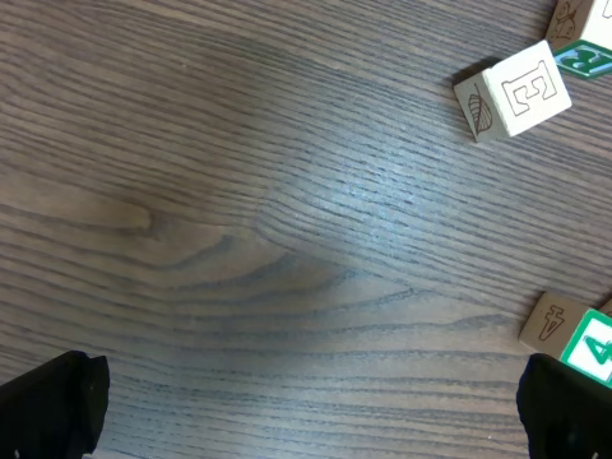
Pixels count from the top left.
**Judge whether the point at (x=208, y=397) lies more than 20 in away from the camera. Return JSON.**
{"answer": false}

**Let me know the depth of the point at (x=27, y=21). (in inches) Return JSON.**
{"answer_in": 7.2}

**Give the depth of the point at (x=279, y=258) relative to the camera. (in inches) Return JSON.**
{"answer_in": 7.9}

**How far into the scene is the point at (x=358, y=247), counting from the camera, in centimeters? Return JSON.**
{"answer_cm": 20.5}

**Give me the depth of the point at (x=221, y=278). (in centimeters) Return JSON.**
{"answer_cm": 20.0}

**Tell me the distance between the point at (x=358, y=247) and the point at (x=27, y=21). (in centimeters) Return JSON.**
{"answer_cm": 18.4}

